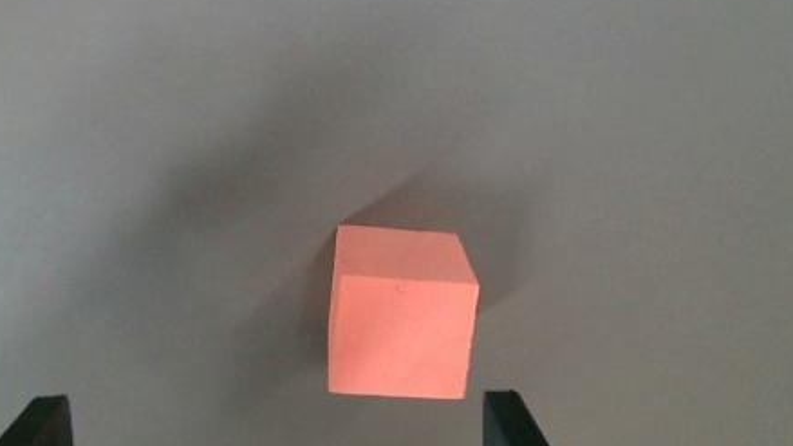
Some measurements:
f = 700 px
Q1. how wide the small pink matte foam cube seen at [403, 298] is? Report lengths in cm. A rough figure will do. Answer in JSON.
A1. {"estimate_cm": 6}

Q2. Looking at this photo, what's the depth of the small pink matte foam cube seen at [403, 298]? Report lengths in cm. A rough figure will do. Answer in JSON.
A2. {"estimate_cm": 31}

